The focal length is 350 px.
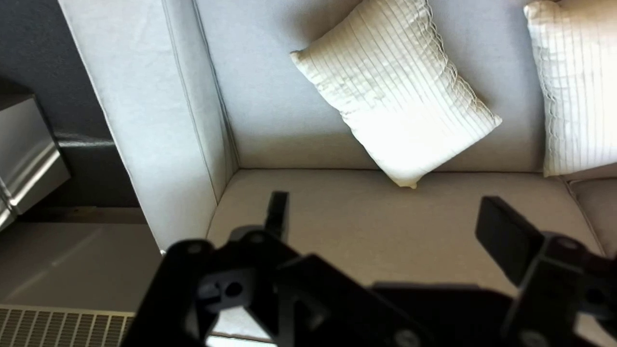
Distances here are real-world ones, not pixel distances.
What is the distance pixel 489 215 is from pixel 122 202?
1.713m

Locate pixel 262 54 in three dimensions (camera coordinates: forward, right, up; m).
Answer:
(0.810, -0.111, 0.272)

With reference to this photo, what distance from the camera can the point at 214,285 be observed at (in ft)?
0.362

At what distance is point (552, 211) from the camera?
78.2cm

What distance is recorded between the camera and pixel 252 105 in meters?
0.883

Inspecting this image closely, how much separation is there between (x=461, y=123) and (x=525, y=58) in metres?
0.195

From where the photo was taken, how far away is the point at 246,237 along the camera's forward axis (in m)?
0.115

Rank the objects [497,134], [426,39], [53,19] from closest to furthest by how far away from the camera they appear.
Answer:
[426,39] < [497,134] < [53,19]

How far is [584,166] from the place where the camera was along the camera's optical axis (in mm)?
763

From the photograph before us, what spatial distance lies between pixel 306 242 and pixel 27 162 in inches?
49.33

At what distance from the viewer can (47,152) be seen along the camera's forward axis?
1.444 m

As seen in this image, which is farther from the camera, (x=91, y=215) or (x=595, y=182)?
(x=91, y=215)

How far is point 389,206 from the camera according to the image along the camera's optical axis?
0.824 meters

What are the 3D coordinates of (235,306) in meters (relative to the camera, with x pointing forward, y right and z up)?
(0.115, -0.024, -0.043)

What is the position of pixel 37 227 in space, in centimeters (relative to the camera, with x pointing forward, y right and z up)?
(142.1, -109.7, -21.8)

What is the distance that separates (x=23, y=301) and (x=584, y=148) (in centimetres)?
159.6

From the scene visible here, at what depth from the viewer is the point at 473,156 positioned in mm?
884

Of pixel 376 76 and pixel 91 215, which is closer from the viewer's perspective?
pixel 376 76

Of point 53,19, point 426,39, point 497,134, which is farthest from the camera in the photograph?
point 53,19

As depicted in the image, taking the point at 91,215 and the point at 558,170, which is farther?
the point at 91,215

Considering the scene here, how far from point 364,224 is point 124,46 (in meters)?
0.642

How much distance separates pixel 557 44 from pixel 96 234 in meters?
1.529

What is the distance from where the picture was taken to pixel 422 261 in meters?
0.687
